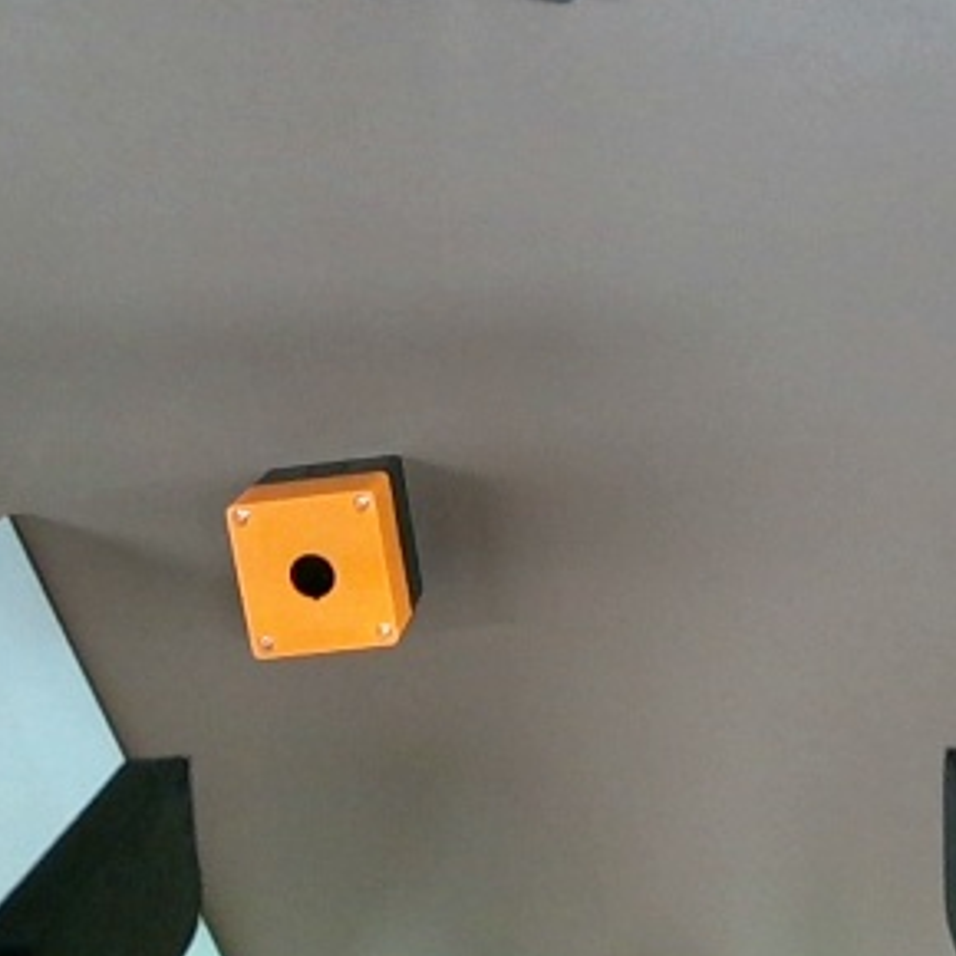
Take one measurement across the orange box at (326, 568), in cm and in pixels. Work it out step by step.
Physical size ≈ 8.9 cm
Edge pixels: (311, 467), (339, 650)
Size in pixels = √((339 − 311)² + (650 − 467)²) = 185 px
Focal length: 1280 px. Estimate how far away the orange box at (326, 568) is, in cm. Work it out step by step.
Depth = focal length × physical size ÷ size in pixels = 1280 × 8.9 ÷ 185 = 61.6 cm
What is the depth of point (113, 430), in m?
0.660
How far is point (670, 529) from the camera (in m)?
0.662
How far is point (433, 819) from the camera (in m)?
0.692
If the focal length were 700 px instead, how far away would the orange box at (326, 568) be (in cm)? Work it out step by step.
Depth = focal length × physical size ÷ size in pixels = 700 × 8.9 ÷ 185 = 33.7 cm
